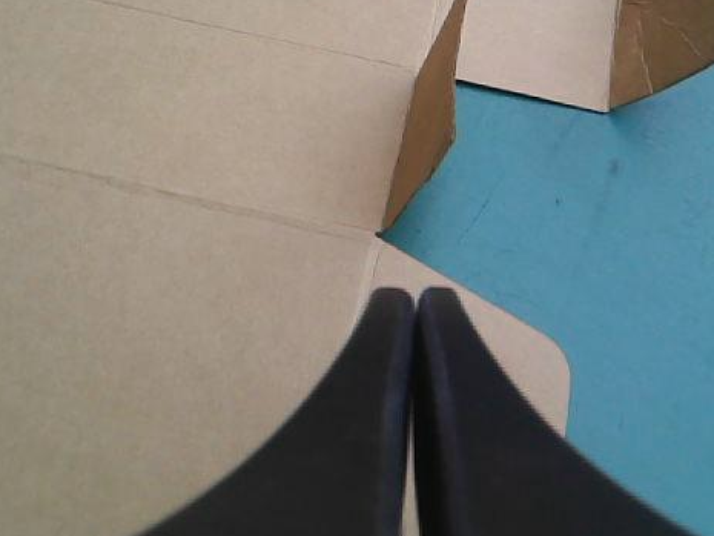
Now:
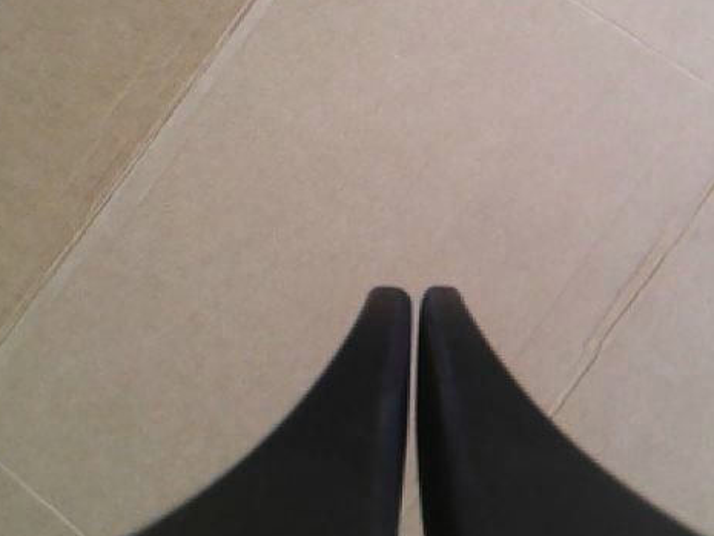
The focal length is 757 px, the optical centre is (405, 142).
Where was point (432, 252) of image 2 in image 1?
[310, 283]
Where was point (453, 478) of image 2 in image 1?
on the gripper
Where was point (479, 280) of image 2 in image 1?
[351, 300]
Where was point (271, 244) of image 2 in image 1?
[169, 292]
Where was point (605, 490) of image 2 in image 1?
on the gripper
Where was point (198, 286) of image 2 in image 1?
[101, 335]
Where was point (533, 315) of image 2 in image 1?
hidden
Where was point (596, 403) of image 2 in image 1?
hidden
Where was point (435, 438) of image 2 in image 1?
on the gripper
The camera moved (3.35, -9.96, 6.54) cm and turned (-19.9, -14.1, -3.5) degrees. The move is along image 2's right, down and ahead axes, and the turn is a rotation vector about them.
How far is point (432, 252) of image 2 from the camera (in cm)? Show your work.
In image 1: (310, 283)
Lens distortion: small
Without the rotation = (310, 283) rotated by (19.9, 14.1, 3.5) degrees = (499, 16)
Shift in y = 16 - 252 = -236 px
Pixels from centre = 16 - 142 = -126 px
Depth = (focal length * move down - pixels from centre * move ahead) / shift = (757 * (-9.96) - (-126) * 6.54) / (-236) = (-7539.72 - (-824.04)) / (-236) = -6715.68 / (-236) = 28.5 cm
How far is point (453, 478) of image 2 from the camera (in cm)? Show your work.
In image 1: it moves with the camera, so can't triangulate
Estimated depth: about 7.0 cm
